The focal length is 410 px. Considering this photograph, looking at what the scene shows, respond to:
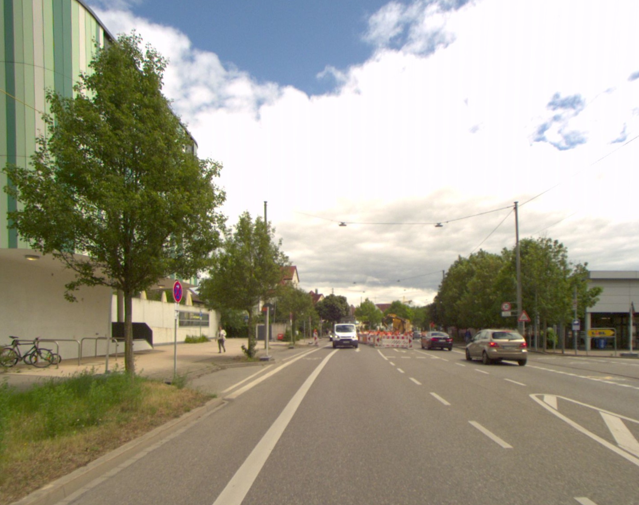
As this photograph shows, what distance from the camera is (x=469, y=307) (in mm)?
37424

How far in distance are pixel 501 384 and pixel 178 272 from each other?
8899mm

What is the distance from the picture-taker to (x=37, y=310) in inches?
609

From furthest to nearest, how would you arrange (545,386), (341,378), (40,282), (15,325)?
(40,282) → (15,325) → (341,378) → (545,386)

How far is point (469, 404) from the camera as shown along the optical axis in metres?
7.95

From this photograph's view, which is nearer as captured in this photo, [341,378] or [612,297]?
[341,378]

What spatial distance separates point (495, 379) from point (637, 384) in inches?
169

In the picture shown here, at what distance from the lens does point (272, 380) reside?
12.9 m

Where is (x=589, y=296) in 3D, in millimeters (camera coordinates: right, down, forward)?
(16572, 2676, 24025)

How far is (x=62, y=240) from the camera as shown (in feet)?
24.7

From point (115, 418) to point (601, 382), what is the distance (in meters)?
13.3

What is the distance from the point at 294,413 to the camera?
781 centimetres

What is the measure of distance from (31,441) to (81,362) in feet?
41.9

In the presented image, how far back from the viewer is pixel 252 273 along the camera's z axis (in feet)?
64.1

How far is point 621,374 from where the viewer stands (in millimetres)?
13415

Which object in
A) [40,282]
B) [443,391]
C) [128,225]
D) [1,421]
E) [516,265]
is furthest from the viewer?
[516,265]

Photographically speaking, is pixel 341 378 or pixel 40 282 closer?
pixel 341 378

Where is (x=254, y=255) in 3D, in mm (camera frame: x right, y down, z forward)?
(-2869, 230, 18951)

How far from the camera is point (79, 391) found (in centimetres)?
774

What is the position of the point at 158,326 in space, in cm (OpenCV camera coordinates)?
(-1251, 588, 3215)

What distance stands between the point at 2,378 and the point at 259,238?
37.7 ft

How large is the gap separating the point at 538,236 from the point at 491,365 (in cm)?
1448

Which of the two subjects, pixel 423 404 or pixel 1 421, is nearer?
pixel 1 421
